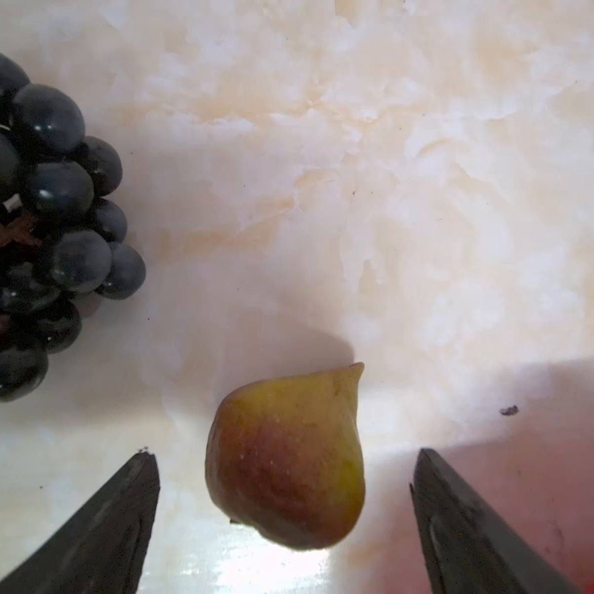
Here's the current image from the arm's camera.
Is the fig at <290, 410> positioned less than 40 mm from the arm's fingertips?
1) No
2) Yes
2

